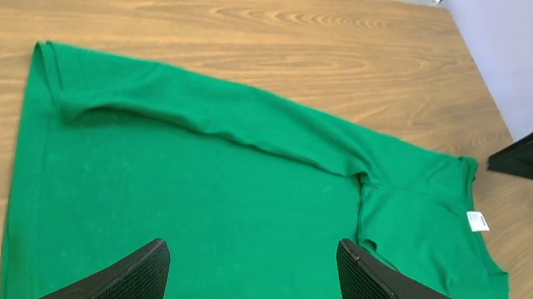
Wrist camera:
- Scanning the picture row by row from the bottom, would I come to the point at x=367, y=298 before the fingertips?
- yes
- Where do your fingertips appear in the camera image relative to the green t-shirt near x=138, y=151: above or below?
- below
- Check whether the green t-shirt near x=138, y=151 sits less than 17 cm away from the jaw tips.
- no
